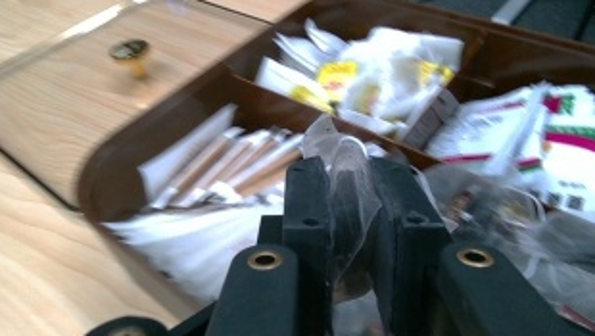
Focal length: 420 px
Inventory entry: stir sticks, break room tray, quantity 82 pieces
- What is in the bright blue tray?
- The tray is brown, not blue; it holds packets, bags and sticks.
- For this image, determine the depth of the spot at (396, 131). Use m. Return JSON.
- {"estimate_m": 0.242}
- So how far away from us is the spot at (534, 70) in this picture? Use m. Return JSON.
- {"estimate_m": 0.276}
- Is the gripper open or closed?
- The gripper is closed on a translucent bag.
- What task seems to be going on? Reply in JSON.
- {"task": "picking up or placing a translucent bag at a compartment tray"}
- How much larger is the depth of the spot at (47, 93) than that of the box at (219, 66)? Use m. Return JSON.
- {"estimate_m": 0.104}
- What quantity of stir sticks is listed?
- The inventory lists 82 pieces.
